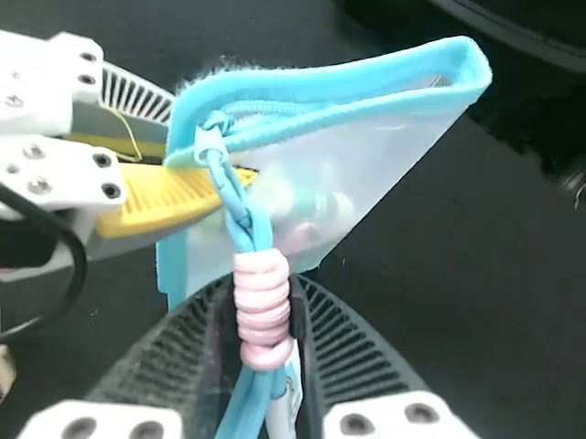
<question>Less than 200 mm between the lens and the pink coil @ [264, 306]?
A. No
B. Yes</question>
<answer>B</answer>
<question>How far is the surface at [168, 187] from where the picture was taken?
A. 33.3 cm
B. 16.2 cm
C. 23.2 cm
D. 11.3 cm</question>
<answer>B</answer>
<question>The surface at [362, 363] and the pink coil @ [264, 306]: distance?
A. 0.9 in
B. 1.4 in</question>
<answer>B</answer>
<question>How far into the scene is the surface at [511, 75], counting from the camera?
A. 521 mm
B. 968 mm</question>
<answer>A</answer>
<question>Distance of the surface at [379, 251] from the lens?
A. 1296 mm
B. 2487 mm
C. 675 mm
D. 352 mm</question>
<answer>D</answer>
